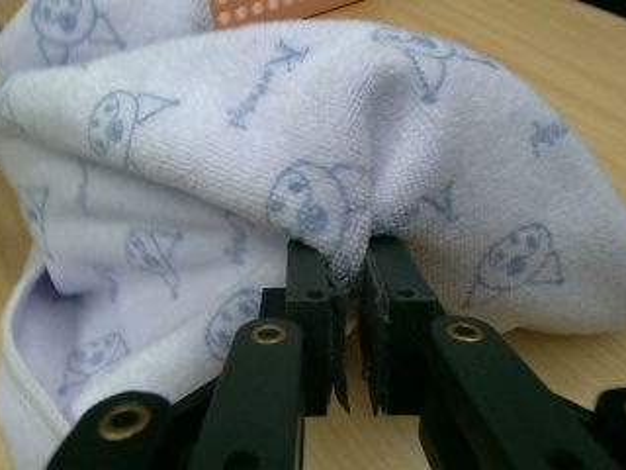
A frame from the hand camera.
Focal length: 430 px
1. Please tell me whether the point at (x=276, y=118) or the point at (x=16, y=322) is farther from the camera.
The point at (x=16, y=322)
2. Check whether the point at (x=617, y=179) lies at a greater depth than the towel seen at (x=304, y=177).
Yep
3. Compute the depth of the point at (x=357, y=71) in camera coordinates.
Roughly 0.094m
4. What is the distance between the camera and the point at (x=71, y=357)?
Roughly 0.159m
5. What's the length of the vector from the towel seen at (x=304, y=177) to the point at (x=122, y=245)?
Roughly 0.083m
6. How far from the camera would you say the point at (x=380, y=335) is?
Roughly 0.079m
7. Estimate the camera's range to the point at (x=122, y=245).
Roughly 0.145m
